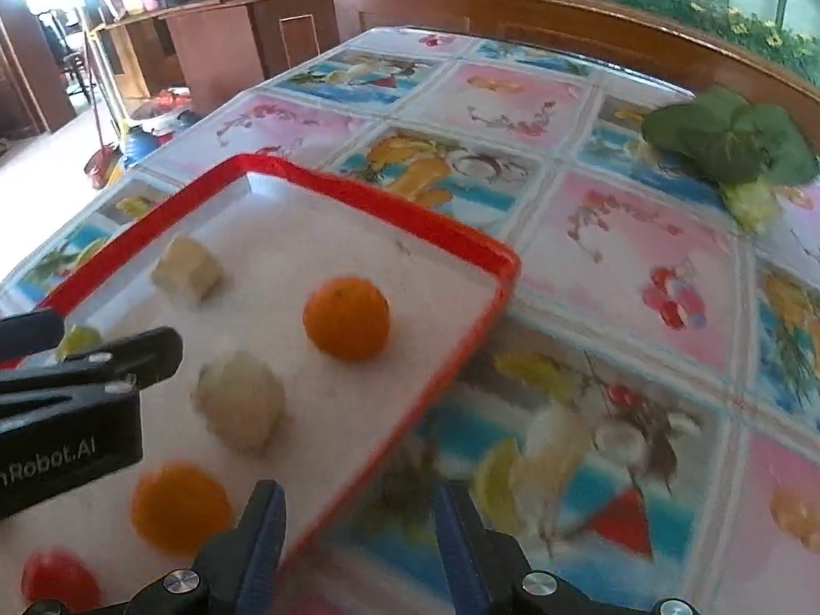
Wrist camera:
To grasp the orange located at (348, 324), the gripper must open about 4 centimetres.
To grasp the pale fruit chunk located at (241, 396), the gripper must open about 3 centimetres.
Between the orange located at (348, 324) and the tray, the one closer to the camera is the orange.
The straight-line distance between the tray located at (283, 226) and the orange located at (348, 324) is 11 centimetres.
